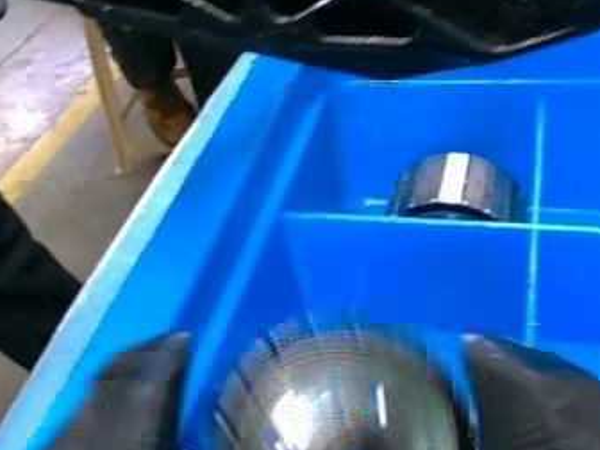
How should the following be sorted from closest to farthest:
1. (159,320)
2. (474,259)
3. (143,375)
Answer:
(143,375)
(159,320)
(474,259)

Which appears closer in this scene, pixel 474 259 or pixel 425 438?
pixel 425 438

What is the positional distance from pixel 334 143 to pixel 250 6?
0.384 feet

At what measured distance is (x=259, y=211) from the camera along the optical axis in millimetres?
160

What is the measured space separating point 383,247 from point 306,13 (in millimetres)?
85

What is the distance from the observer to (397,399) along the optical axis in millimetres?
87

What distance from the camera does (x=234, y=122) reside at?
0.172 metres

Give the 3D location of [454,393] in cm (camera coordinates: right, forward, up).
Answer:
(1.9, 8.8, -2.1)

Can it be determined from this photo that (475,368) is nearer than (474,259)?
Yes

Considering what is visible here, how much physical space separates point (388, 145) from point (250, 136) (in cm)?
5.1

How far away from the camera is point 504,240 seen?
152mm

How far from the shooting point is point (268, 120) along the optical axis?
17.2 cm

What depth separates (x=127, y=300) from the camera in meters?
0.126

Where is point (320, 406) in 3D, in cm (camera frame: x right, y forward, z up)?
(0.2, 8.6, -2.3)

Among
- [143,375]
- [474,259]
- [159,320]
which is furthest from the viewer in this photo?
[474,259]

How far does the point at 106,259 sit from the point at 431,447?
7.8cm

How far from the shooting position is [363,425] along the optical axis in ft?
0.278

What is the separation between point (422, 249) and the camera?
0.159 m

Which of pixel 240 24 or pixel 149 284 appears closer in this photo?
pixel 240 24

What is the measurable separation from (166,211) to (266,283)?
2.7 centimetres

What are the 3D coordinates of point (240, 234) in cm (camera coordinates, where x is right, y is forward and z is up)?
(-1.3, 15.0, -0.2)

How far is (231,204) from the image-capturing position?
0.485 feet
